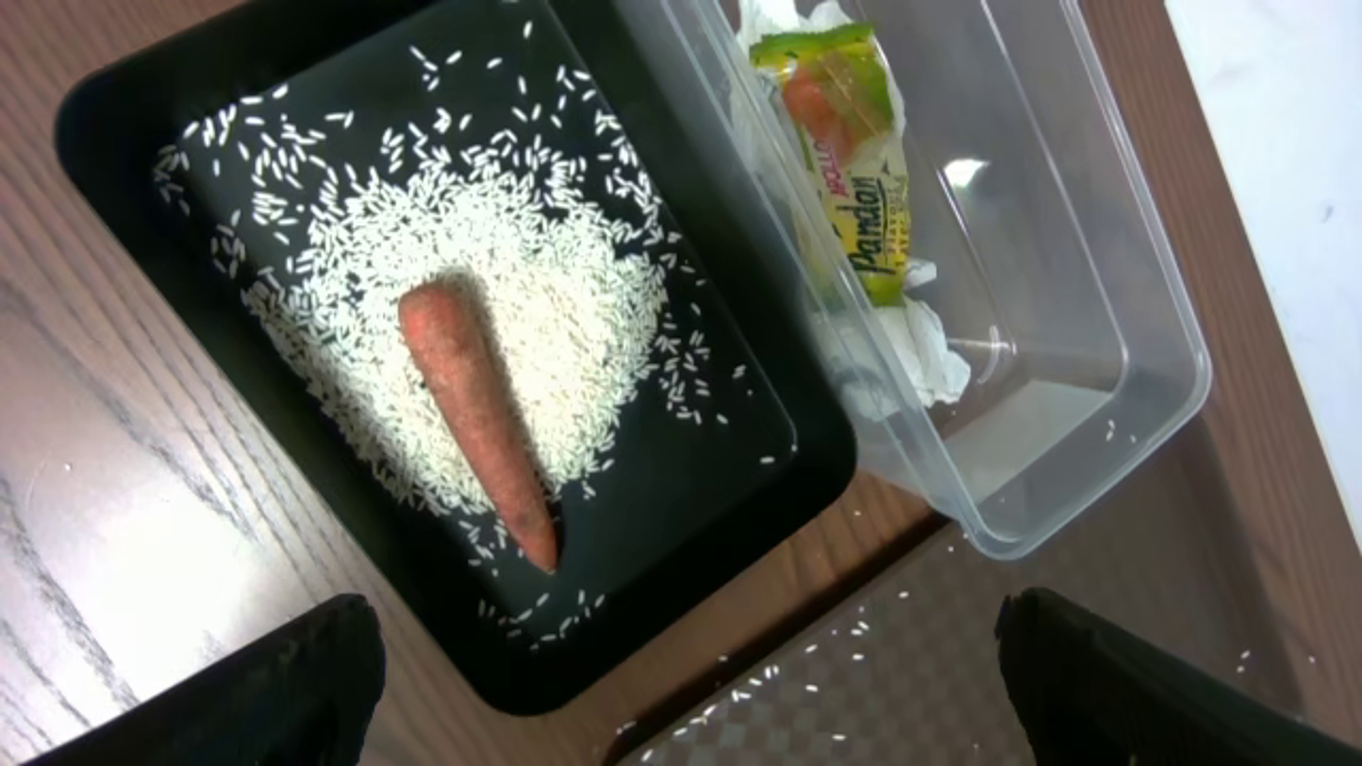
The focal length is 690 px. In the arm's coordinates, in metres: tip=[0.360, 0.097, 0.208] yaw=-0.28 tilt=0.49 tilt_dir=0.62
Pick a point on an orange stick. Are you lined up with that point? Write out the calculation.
Orange stick: pixel (479, 415)
Spot straight below the gripper: (526, 424)
Error right in the image ≈ -0.020 m
Error up in the image ≈ 0.008 m
Image right, in the arm's axes = (cos(yaw), sin(yaw)) = (cos(-0.28), sin(-0.28)) = (0.961, -0.276)
Image up, in the arm's axes = (-sin(yaw), cos(yaw)) = (0.276, 0.961)
Move = error right × image right + error up × image up = -0.020 × (0.961, -0.276) + 0.008 × (0.276, 0.961) = (-0.017, 0.013) m
Goal = tip + move = (0.360, 0.097) + (-0.017, 0.013) = (0.343, 0.110) m
Length of the move = √((-0.017)² + 0.013²) = 0.021 m
Lined up (within 0.02 m)? 0.021 ≥ 0.02, so no
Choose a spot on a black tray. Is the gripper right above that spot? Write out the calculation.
Black tray: pixel (128, 128)
Spot straight below the gripper: (526, 424)
Error right in the image ≈ -0.136 m
Error up in the image ≈ 0.110 m
Image right, in the arm's axes = (cos(yaw), sin(yaw)) = (cos(-0.28), sin(-0.28)) = (0.961, -0.276)
Image up, in the arm's axes = (-sin(yaw), cos(yaw)) = (0.276, 0.961)
Move = error right × image right + error up × image up = -0.136 × (0.961, -0.276) + 0.110 × (0.276, 0.961) = (-0.100, 0.143) m
Goal = tip + move = (0.360, 0.097) + (-0.100, 0.143) = (0.260, 0.240) m
Length of the move = √((-0.100)² + 0.143²) = 0.174 m
Lined up (within 0.02 m)? 0.174 ≥ 0.02, so no
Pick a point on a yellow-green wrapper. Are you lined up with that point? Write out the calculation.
Yellow-green wrapper: pixel (865, 173)
Spot straight below the gripper: (526, 424)
Error right in the image ≈ 0.136 m
Error up in the image ≈ 0.107 m
Image right, in the arm's axes = (cos(yaw), sin(yaw)) = (cos(-0.28), sin(-0.28)) = (0.961, -0.276)
Image up, in the arm's axes = (-sin(yaw), cos(yaw)) = (0.276, 0.961)
Move = error right × image right + error up × image up = 0.136 × (0.961, -0.276) + 0.107 × (0.276, 0.961) = (0.160, 0.065) m
Goal = tip + move = (0.360, 0.097) + (0.160, 0.065) = (0.520, 0.162) m
Length of the move = √(0.160² + 0.065²) = 0.173 m
Lined up (within 0.02 m)? 0.173 ≥ 0.02, so no
